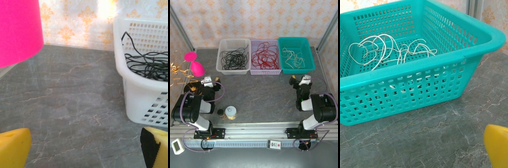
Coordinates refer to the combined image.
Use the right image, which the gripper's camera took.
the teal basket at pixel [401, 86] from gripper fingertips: 7.8 centimetres
